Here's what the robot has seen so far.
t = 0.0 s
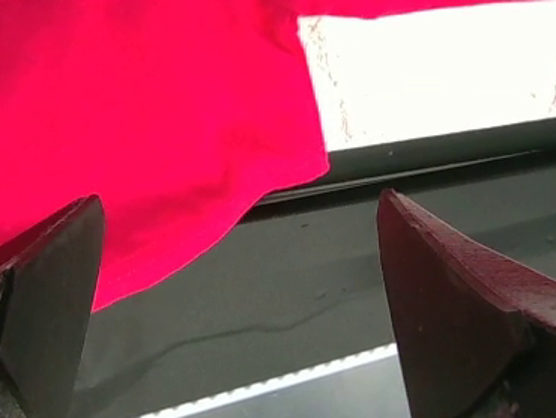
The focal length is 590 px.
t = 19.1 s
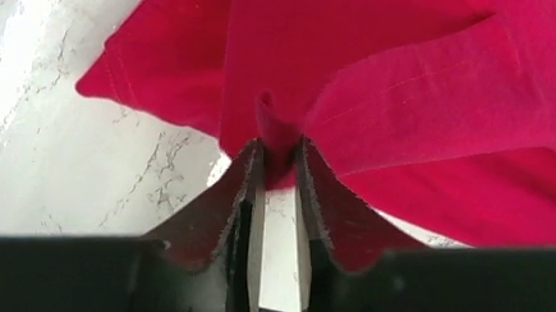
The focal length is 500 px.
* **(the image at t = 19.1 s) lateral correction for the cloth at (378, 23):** 5.5 centimeters right
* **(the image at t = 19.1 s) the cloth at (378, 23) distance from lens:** 28.0 centimeters
